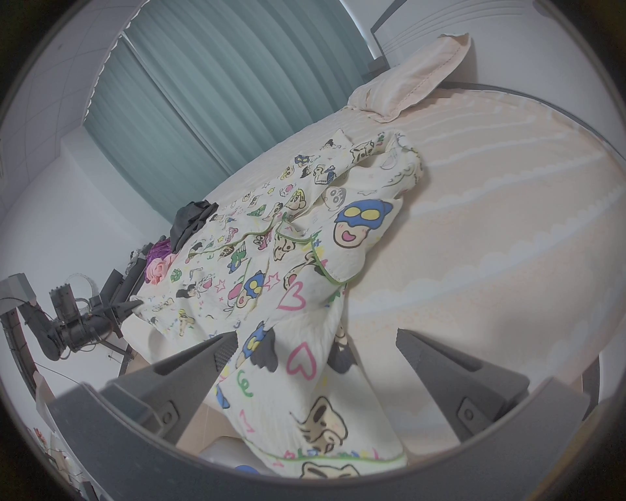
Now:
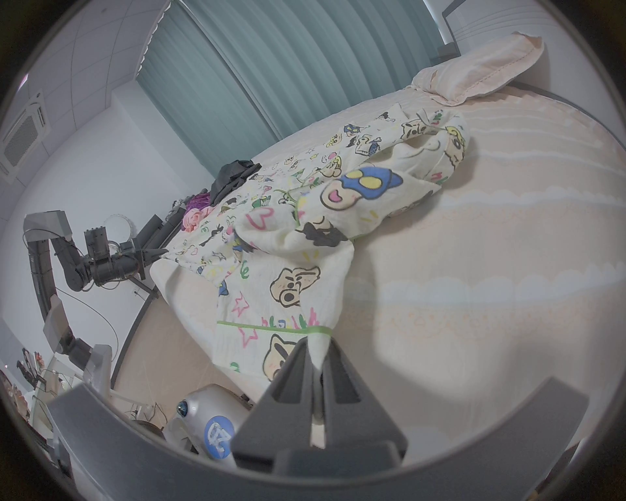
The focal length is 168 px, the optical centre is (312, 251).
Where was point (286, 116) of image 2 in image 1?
[232, 149]
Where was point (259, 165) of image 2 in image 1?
[216, 205]
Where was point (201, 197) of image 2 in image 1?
[161, 244]
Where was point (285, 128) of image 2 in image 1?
[233, 160]
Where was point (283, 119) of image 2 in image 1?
[230, 153]
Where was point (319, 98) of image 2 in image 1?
[263, 128]
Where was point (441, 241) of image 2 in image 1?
[407, 253]
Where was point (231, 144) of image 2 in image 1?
[182, 184]
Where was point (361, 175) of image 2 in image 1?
moved
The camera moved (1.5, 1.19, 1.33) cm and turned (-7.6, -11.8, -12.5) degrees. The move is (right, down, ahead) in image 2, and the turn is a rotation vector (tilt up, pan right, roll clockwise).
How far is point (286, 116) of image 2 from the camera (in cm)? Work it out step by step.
In image 1: (232, 149)
Lens distortion: too large to triangulate
Depth by eye ≈ 138.7 cm
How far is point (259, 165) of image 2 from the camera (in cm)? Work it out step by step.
In image 1: (216, 205)
Lens distortion: too large to triangulate
Depth by eye ≈ 67.5 cm
